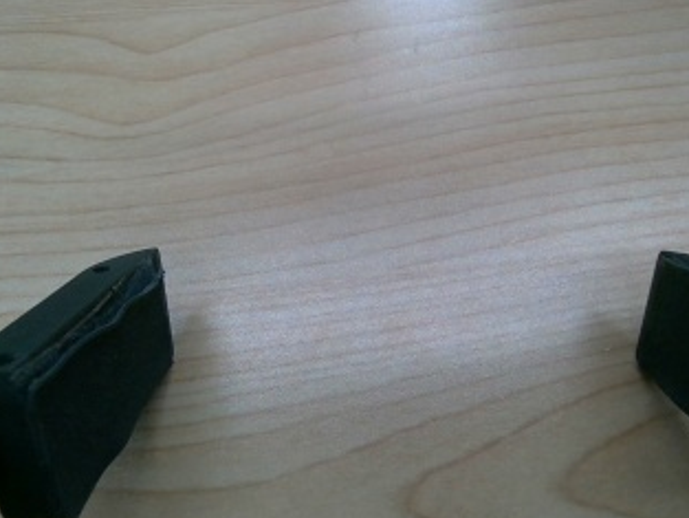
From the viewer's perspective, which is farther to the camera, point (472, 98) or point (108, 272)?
point (472, 98)

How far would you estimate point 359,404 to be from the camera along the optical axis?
120 millimetres

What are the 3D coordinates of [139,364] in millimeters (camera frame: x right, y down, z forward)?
(-36, 19, 85)

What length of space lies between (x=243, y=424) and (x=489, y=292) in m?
0.07

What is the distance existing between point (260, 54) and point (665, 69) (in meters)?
0.14

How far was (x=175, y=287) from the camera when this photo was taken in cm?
13.3

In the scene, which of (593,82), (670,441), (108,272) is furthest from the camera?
(593,82)

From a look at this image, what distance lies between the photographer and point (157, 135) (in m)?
0.15

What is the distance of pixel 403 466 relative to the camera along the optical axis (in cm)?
11.5

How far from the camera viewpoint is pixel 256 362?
12.4 centimetres

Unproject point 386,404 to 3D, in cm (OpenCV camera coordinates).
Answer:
(1.1, 3.7, 12.0)

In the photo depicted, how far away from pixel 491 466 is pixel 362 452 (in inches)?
1.25

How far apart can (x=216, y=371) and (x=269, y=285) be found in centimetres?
2.6

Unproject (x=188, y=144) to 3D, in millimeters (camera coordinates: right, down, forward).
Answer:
(-48, -35, 148)

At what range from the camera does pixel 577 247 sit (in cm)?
13.4

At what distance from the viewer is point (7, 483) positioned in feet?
0.22

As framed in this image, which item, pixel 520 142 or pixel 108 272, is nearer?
pixel 108 272

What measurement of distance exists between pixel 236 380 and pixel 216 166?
6.4 centimetres

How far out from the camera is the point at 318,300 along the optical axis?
12.9 cm

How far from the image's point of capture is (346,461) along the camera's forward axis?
0.12 meters

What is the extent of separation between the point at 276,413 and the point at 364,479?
0.03m

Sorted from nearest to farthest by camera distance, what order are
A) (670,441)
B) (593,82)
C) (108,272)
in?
(108,272) < (670,441) < (593,82)

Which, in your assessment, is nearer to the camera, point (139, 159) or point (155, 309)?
point (155, 309)
